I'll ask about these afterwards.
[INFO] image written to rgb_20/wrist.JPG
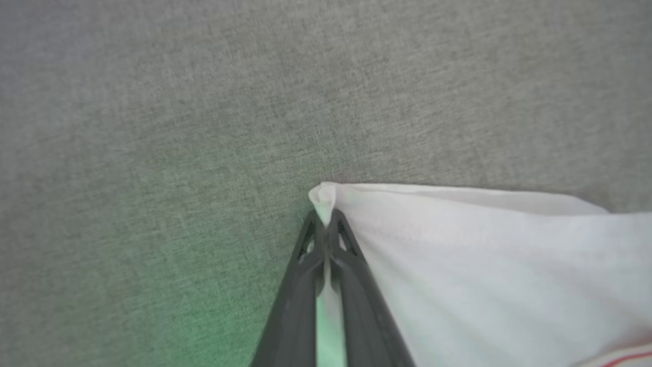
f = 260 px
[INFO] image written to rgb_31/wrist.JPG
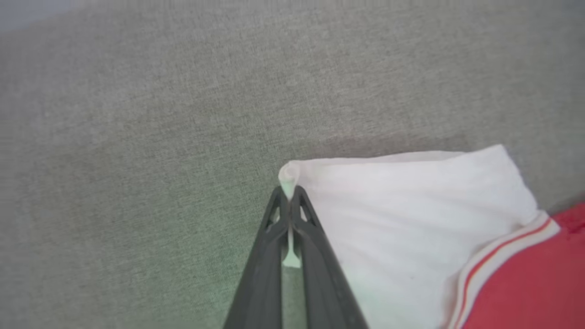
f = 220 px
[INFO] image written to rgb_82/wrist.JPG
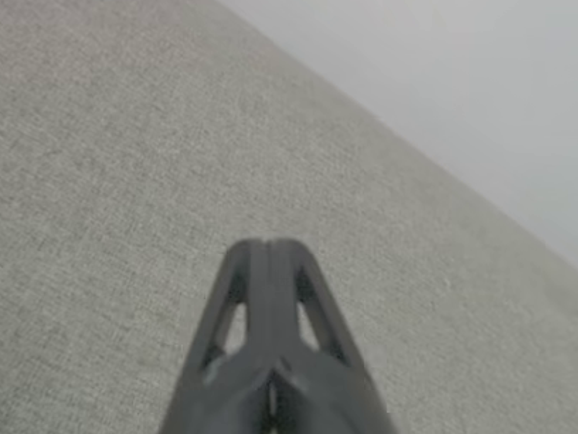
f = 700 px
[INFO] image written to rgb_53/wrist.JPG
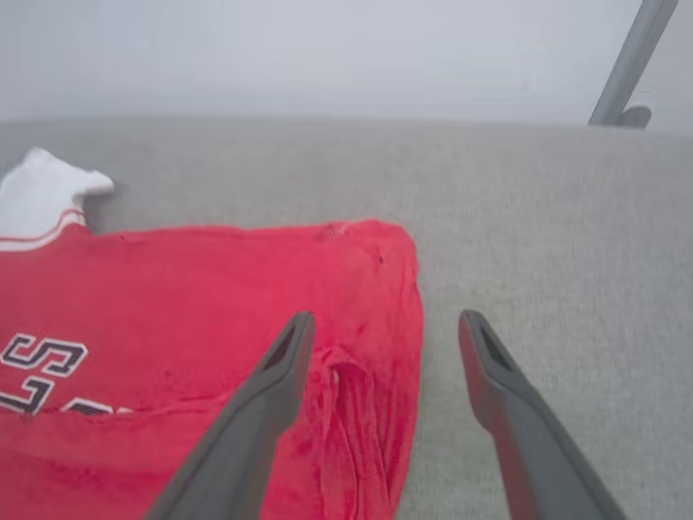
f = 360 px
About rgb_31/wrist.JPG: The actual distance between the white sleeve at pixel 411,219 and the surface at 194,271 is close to 13cm.
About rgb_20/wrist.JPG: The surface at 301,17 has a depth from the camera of 10cm.
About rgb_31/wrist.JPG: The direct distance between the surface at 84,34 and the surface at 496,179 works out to 28cm.
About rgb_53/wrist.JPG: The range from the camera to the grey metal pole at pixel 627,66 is 46cm.
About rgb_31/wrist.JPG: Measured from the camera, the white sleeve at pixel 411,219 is 12cm away.
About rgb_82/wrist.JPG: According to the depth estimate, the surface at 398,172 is 39cm from the camera.
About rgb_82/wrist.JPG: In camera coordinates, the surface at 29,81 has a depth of 26cm.
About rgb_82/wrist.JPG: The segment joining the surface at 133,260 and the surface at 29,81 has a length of 8cm.
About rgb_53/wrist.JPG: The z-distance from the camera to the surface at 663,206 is 26cm.
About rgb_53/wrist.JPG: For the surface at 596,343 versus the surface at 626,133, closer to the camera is the surface at 596,343.
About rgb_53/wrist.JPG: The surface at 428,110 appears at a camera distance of 52cm.
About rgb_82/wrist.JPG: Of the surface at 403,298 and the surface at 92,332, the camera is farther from the surface at 403,298.
